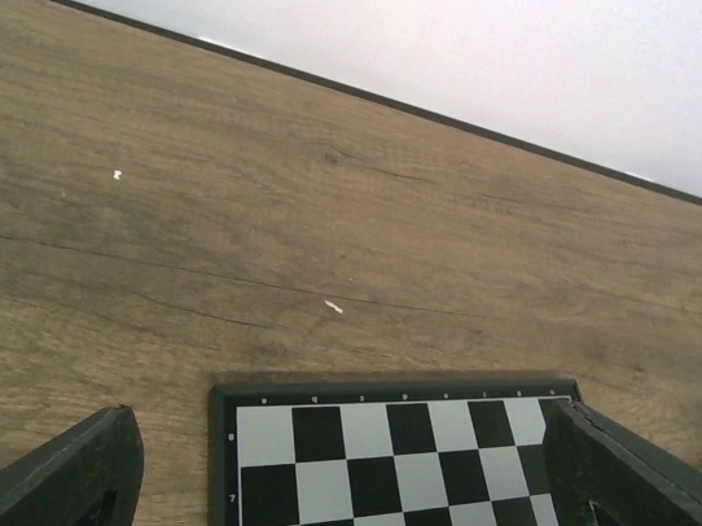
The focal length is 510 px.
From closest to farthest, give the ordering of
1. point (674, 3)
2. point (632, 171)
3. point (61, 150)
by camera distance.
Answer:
point (61, 150)
point (674, 3)
point (632, 171)

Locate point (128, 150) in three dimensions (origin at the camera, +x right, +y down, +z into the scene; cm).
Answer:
(-16.6, -8.4, 37.2)

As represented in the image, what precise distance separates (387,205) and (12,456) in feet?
1.04

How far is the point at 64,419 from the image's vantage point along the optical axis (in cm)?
27.2

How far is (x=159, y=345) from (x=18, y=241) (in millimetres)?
110

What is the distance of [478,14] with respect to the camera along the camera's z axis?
467 mm

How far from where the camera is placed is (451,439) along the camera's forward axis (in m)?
0.34

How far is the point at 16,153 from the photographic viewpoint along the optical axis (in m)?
0.34

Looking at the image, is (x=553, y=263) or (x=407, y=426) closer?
(x=407, y=426)

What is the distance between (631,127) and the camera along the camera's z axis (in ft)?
1.94

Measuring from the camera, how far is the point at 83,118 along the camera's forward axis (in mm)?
371

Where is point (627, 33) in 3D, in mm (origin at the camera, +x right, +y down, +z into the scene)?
(268, -222, 486)

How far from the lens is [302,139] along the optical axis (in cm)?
44.6

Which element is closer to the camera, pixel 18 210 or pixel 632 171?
pixel 18 210

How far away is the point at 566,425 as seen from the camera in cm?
8.7

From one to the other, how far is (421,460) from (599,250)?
0.33 meters

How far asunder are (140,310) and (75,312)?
1.45 inches

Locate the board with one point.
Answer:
[374,454]
